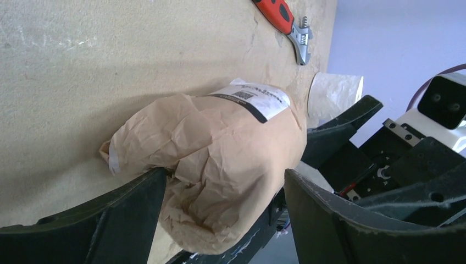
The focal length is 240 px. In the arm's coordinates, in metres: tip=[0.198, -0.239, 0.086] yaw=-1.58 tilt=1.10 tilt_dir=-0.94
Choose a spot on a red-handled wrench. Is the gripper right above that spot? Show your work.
Red-handled wrench: pixel (282, 21)
Where the gripper would land: (224, 172)
Error right in the image ≈ 0.221 m
Error up in the image ≈ 0.122 m
Image right, in the arm's axes = (cos(yaw), sin(yaw)) = (cos(-1.58), sin(-1.58)) = (-0.009, -1.000)
Image up, in the arm's axes = (-sin(yaw), cos(yaw)) = (1.000, -0.009)
Move = error right * image right + error up * image up = 0.221 * (-0.009, -1.000) + 0.122 * (1.000, -0.009) = (0.120, -0.222) m
New position = tip + move = (0.198, -0.239) + (0.120, -0.222) = (0.318, -0.461) m
Distance to move = sqrt(0.120^2 + (-0.222)^2) = 0.252 m
Lined up (within 0.02 m)? 0.252 >= 0.02, so no
